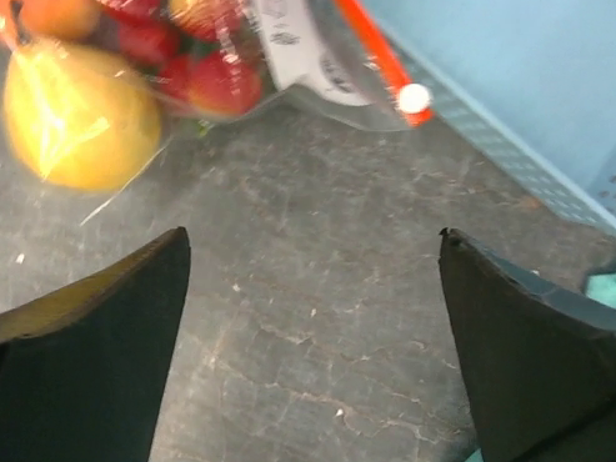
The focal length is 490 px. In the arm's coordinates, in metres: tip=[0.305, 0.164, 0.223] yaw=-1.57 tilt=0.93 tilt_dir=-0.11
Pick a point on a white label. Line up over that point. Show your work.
White label: at (299, 56)
Where the gripper would land: (274, 211)
Offset right in the image ≈ 0.005 m
Offset up in the image ≈ 0.079 m
Image right, in the arm's axes = (cos(yaw), sin(yaw)) = (cos(-1.57), sin(-1.57)) = (0.001, -1.000)
Image up, in the arm's axes = (-sin(yaw), cos(yaw)) = (1.000, 0.001)
Move = offset right * image right + offset up * image up = 0.005 * (0.001, -1.000) + 0.079 * (1.000, 0.001) = (0.079, -0.005) m
New position = tip + move = (0.305, 0.164) + (0.079, -0.005) = (0.384, 0.159) m
Length of the move = sqrt(0.079^2 + (-0.005)^2) = 0.079 m
Lined up already (within 0.02 m)? 0.079 >= 0.02, so no
